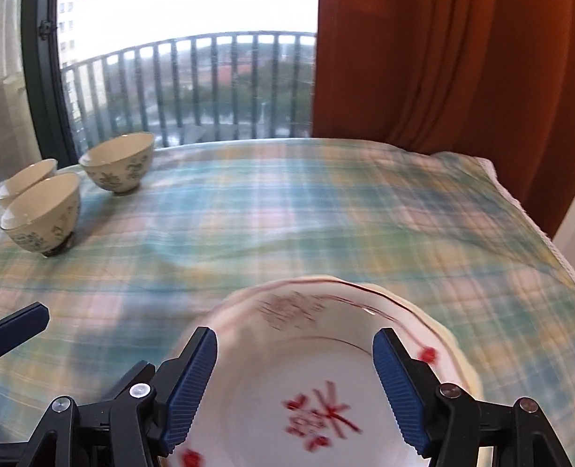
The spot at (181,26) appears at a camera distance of 19.5 inches.
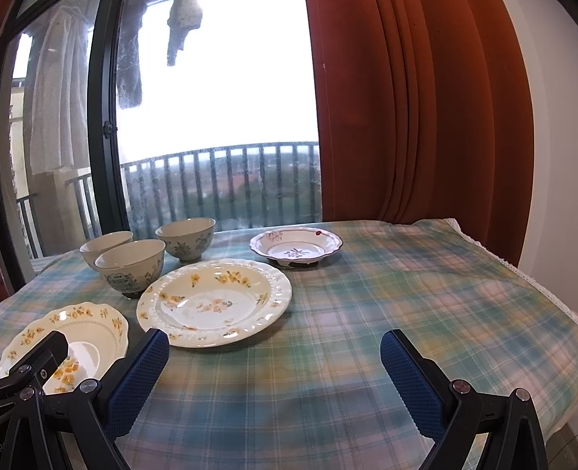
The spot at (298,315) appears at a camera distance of 12.3 inches.
